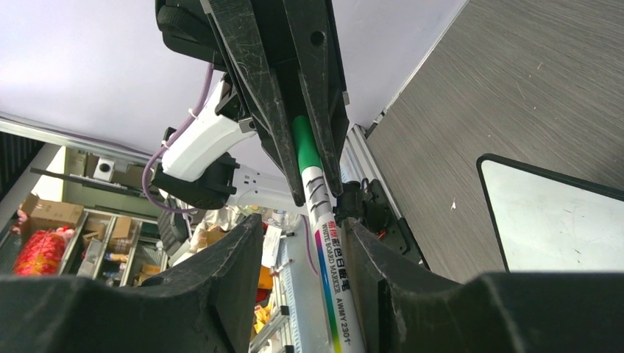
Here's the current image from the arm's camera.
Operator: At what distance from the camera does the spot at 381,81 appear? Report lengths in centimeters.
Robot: Close to 79.9cm.
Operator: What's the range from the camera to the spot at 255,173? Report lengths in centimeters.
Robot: About 54.8cm from the camera.
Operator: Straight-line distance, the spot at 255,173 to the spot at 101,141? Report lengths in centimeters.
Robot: Somewhere around 50.5cm.
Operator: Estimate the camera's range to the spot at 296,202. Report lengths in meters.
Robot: I'd estimate 0.162m.
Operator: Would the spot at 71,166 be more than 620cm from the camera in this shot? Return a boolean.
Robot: false
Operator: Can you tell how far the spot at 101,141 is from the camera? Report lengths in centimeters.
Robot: It's about 79.7cm away.
